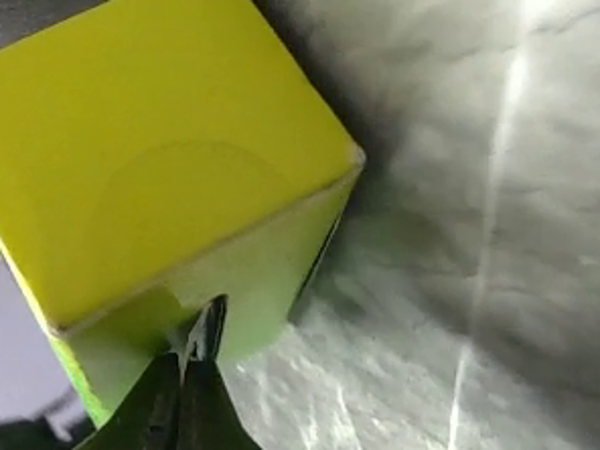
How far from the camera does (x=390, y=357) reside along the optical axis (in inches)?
6.46

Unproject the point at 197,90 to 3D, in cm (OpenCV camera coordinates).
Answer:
(-1.6, -2.1, 12.3)

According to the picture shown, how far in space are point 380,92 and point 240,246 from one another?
30 millimetres

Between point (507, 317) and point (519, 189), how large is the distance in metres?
0.02

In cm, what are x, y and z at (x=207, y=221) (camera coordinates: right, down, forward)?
(-1.4, 0.0, 11.5)

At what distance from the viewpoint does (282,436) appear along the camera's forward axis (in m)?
0.29

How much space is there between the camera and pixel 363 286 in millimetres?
158

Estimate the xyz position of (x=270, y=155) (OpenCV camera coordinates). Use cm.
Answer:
(-0.5, -1.0, 12.0)

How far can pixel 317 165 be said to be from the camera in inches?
4.72

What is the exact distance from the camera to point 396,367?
164mm

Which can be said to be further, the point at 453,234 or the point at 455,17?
the point at 453,234

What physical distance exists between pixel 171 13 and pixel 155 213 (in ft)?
0.11

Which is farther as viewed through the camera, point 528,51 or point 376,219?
point 376,219

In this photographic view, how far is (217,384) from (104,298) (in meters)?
0.02

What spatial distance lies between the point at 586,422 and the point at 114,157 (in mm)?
77

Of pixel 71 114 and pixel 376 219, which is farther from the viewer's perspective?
pixel 376 219

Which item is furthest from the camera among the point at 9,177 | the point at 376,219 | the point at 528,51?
the point at 376,219

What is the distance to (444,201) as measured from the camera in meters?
0.12

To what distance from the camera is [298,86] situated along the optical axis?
0.408 ft

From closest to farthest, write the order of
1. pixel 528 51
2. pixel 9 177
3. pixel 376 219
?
pixel 528 51 → pixel 9 177 → pixel 376 219

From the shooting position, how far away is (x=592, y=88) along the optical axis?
0.09 metres

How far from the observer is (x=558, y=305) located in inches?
4.23

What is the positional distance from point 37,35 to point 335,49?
1.84 inches
